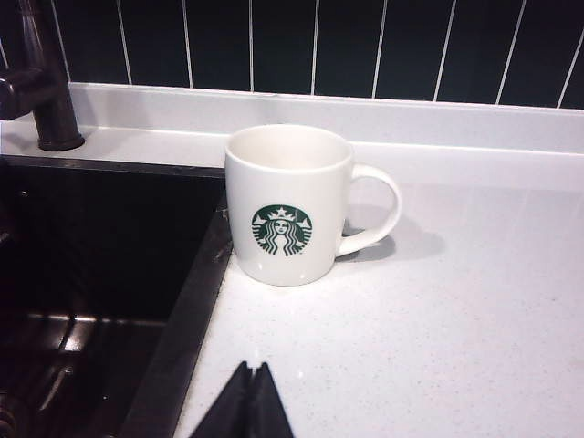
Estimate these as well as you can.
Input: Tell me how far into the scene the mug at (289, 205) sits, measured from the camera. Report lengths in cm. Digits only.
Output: 25.4
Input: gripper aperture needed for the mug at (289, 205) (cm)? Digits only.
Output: 11.8
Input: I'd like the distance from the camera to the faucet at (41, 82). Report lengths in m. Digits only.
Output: 0.437
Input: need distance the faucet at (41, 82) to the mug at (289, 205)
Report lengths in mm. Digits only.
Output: 348
